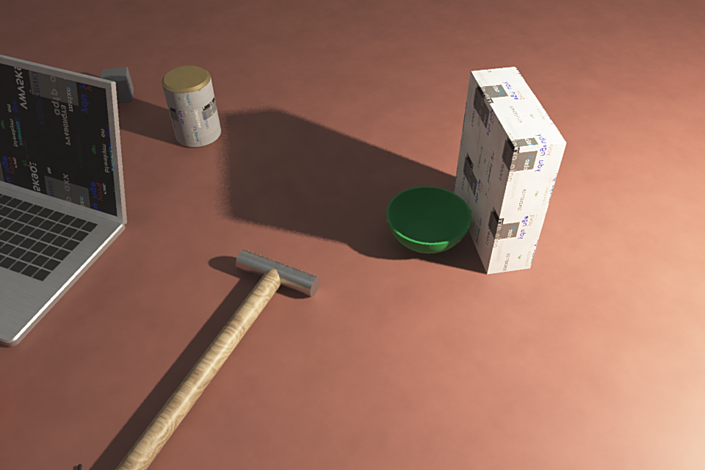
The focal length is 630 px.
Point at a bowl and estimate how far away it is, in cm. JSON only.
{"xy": [428, 219], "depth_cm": 88.6}
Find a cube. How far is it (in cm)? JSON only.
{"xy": [121, 83], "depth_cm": 108.1}
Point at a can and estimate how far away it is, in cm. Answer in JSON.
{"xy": [192, 106], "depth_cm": 95.6}
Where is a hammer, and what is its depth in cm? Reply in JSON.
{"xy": [217, 352], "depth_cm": 71.1}
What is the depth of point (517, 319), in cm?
77.0
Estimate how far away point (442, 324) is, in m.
0.764
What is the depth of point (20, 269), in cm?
81.7
